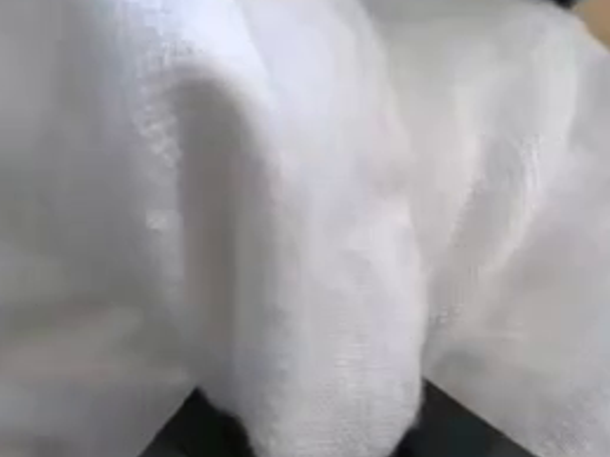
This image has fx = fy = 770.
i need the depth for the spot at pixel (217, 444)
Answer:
That's 7.1 centimeters.
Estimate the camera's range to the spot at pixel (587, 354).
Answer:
The spot at pixel (587, 354) sits about 14.1 centimeters away.
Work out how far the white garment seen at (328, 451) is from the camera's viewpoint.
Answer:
The camera is 7.5 centimeters from the white garment seen at (328, 451).
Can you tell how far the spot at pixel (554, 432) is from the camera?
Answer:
Depth: 14.2 centimeters.
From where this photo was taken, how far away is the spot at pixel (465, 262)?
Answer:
Around 14.2 centimeters.
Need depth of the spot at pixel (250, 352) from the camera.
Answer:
Around 7.8 centimeters.
